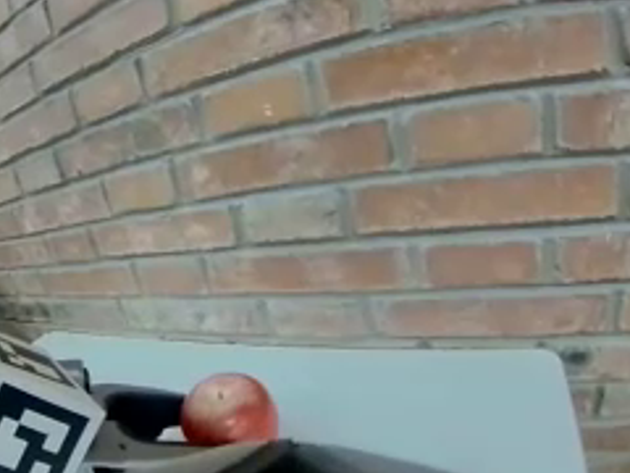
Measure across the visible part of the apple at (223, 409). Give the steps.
True size ≈ 7.4 cm
Edges: (182, 409), (276, 409)
Size in the image = 276 − 182 = 94 px
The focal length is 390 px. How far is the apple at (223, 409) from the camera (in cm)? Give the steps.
Distance = focal length × true size ÷ size in the image = 390 × 7.4 ÷ 94 = 30.7 cm
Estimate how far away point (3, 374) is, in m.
0.162
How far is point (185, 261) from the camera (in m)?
0.461
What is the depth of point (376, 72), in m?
0.302
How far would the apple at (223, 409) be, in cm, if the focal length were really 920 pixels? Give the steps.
Distance = focal length × true size ÷ size in the image = 920 × 7.4 ÷ 94 = 72.4 cm
